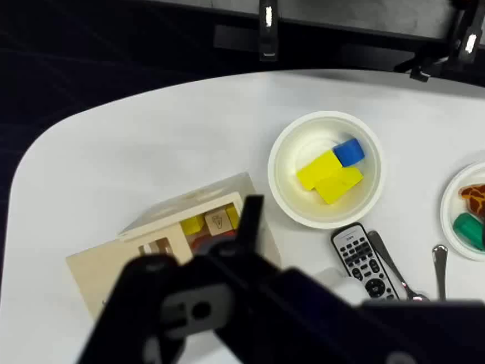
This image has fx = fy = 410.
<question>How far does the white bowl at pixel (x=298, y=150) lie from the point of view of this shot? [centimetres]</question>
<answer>Approximately 58.0 cm.</answer>
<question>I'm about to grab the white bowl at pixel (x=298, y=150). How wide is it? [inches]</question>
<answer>Just about 5.9 in.</answer>
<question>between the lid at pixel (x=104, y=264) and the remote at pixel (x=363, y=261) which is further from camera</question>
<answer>The farther one is the remote.</answer>
